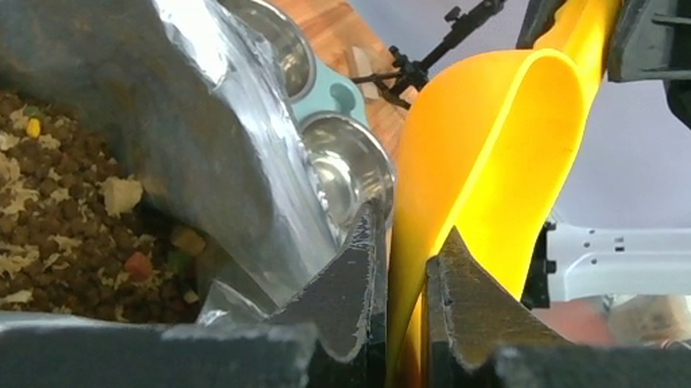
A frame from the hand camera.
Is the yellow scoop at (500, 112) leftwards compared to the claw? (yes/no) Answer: no
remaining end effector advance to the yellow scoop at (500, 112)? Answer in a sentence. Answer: Looking down the gripper's axis, the fingertips are behind the yellow scoop at (500, 112) by 1.1 cm.
